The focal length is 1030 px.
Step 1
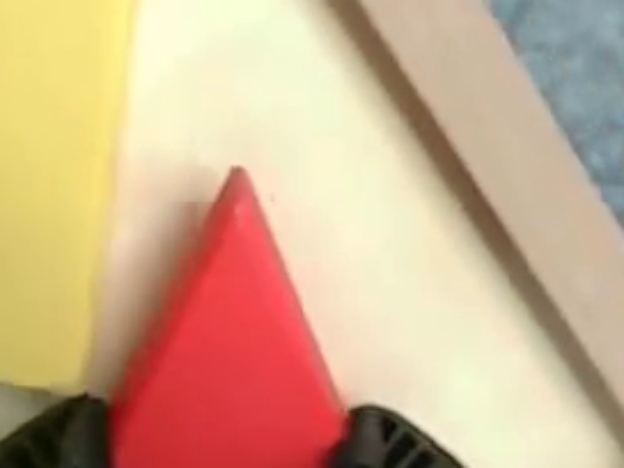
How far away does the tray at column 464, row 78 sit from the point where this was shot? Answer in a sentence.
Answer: From the lens, the tray at column 464, row 78 is about 10.3cm away.
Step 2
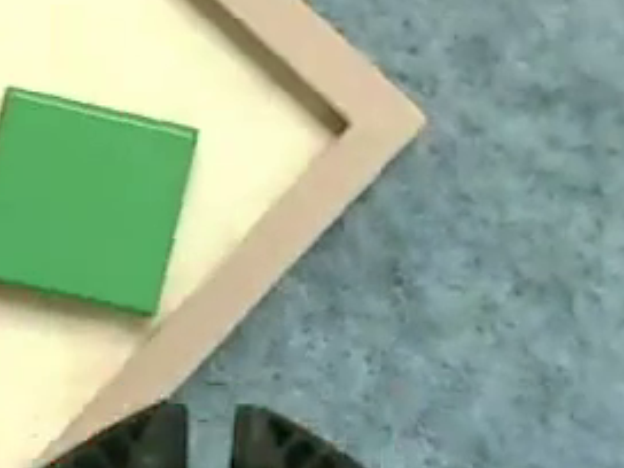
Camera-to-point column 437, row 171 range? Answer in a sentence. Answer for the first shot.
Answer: The depth of point column 437, row 171 is 11.3cm.
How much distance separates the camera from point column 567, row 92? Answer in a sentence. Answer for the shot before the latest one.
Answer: The photo places point column 567, row 92 at a depth of 11.4cm.
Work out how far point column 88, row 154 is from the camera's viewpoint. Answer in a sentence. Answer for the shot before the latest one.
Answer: From where the picture was taken, point column 88, row 154 is about 10.3cm away.
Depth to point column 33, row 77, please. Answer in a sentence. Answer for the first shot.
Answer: Measured from the camera, point column 33, row 77 is 10.0cm away.
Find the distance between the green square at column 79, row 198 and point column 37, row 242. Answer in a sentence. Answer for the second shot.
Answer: As the crow flies, the green square at column 79, row 198 to point column 37, row 242 is 1.1cm.
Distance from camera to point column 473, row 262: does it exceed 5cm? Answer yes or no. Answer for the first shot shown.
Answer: Yes.
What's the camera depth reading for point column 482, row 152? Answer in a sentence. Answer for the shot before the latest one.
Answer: Point column 482, row 152 lies at roughly 10.7cm from the camera.
